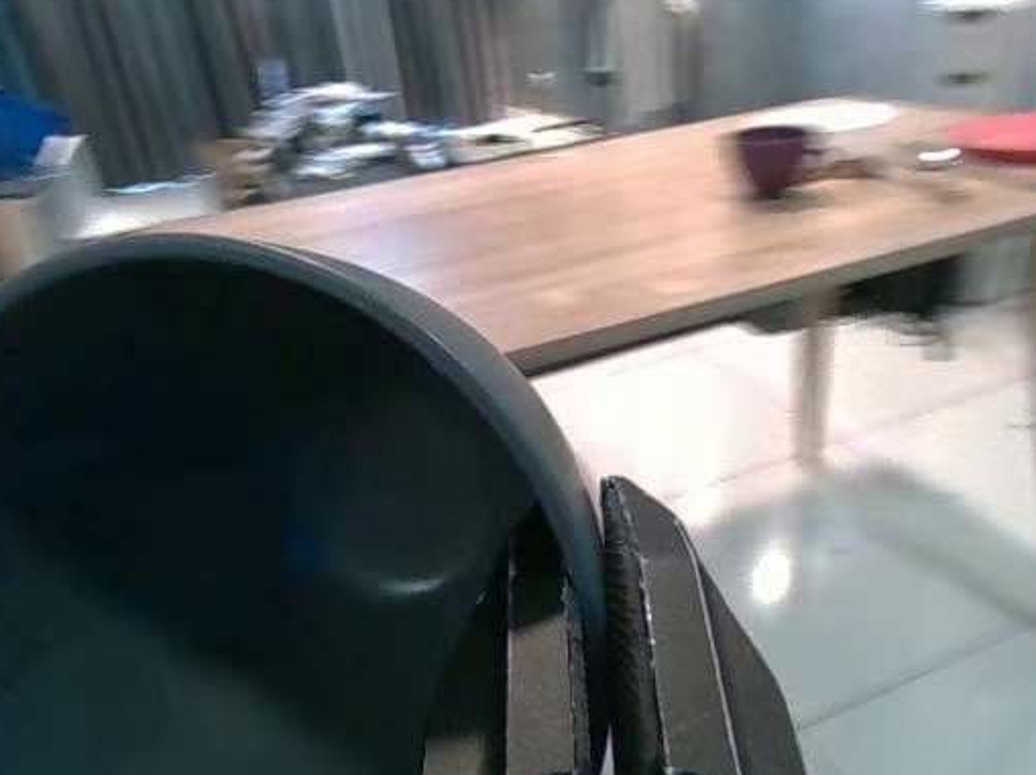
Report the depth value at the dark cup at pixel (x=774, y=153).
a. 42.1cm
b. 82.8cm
b.
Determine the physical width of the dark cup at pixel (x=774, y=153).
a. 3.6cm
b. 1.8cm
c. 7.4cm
c.
